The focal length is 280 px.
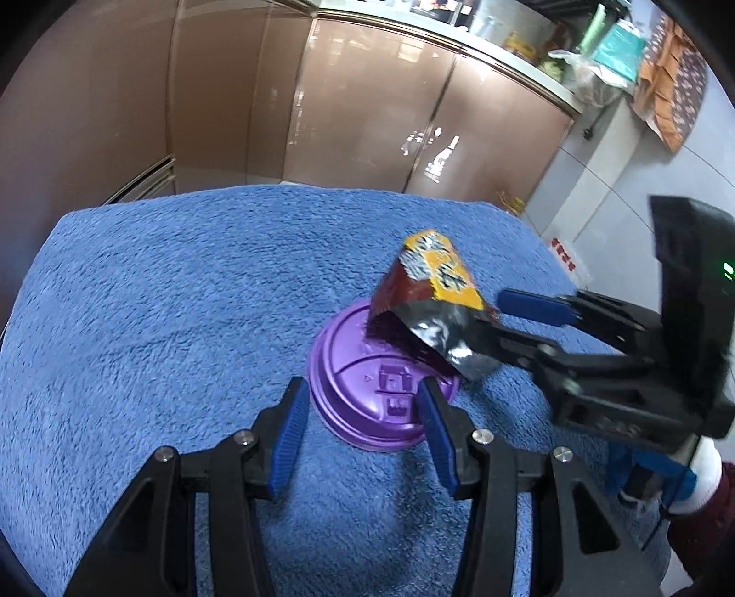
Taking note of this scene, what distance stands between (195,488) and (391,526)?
3.52 inches

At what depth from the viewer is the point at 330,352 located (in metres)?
0.130

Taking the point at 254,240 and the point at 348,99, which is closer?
the point at 254,240

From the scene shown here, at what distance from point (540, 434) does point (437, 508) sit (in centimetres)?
9.3

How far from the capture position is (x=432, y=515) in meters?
0.109

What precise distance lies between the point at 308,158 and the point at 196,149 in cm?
57.0

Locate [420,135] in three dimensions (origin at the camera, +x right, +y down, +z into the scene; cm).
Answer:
(18.5, -56.5, 78.0)

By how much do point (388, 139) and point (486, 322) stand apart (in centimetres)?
88.4

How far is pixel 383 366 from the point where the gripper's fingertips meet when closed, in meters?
0.013

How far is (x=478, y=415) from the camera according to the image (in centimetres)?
15.0

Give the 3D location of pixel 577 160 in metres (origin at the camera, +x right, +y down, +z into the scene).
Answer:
(0.681, -0.471, 0.610)

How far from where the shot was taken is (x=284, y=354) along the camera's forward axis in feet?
0.471

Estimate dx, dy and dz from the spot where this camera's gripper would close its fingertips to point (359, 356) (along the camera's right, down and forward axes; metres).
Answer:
(-0.001, -0.012, 0.003)

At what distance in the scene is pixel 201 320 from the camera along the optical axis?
14.1cm

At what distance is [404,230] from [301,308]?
0.126 m

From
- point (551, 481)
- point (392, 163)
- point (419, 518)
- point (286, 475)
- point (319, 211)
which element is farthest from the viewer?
point (392, 163)

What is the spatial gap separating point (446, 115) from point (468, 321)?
0.875 metres

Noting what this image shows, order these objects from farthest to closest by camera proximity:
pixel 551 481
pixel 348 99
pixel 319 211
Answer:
1. pixel 348 99
2. pixel 319 211
3. pixel 551 481

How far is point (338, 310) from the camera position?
0.170 metres

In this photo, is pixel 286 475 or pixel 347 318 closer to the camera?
pixel 286 475

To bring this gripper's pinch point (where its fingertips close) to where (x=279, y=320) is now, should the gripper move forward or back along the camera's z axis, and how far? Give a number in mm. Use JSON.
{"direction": "forward", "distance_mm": 24}

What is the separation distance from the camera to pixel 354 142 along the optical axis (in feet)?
2.721

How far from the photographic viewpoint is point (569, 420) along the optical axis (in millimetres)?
83

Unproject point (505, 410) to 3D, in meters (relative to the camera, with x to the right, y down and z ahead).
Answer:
(0.091, 0.065, 0.156)

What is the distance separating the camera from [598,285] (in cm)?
63.7

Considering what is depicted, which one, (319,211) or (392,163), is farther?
(392,163)

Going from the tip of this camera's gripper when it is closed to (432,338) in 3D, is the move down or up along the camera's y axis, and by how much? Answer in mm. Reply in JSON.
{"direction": "up", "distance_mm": 21}
